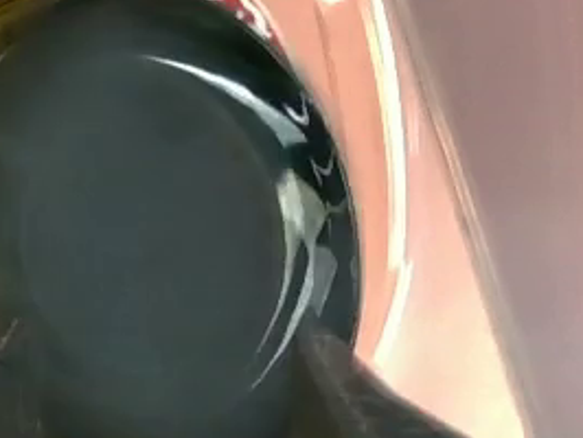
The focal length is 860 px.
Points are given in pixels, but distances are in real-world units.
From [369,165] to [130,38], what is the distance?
0.195 meters

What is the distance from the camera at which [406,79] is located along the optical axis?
1.425 ft

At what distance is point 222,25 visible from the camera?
0.258m

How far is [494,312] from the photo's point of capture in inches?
18.44

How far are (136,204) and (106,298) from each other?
27 millimetres

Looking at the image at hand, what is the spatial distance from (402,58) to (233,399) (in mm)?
236

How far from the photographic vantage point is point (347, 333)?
277 mm

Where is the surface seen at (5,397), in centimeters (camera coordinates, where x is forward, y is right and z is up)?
(12.3, -4.2, -2.6)

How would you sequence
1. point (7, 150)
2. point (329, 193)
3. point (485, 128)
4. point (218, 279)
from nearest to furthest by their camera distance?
point (7, 150) < point (218, 279) < point (329, 193) < point (485, 128)

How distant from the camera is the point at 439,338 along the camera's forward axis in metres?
0.443

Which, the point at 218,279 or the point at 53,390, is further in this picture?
the point at 218,279

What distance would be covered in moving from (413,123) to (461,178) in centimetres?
4.2

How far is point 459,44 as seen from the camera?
0.426 meters

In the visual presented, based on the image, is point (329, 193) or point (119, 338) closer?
point (119, 338)

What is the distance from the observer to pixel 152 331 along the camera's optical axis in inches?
9.16

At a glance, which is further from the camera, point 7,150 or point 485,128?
point 485,128

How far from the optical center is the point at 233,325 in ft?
0.823

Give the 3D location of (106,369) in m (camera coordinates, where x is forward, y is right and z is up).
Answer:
(0.223, -0.049, -0.040)

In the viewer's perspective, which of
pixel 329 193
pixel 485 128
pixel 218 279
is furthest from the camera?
pixel 485 128

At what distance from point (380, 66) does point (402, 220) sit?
74 mm

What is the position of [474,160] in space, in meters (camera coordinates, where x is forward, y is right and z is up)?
(0.451, 0.091, 0.029)

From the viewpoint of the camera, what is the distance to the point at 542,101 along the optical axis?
0.409 metres

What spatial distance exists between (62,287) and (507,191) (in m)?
0.284
